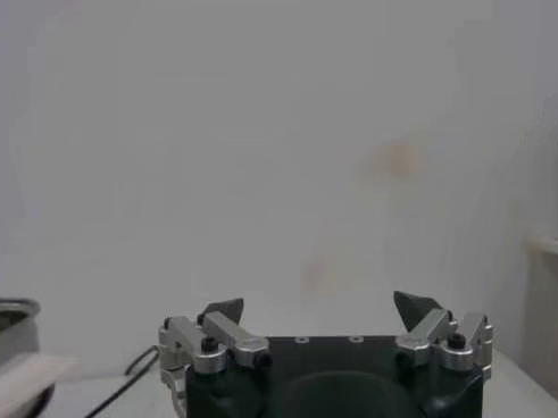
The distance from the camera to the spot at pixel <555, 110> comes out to 626 mm.
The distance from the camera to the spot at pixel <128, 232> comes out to 674 mm.
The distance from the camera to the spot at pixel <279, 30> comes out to 641 mm.
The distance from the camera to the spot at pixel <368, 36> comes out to 634 mm.
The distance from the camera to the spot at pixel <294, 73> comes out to 643 mm.
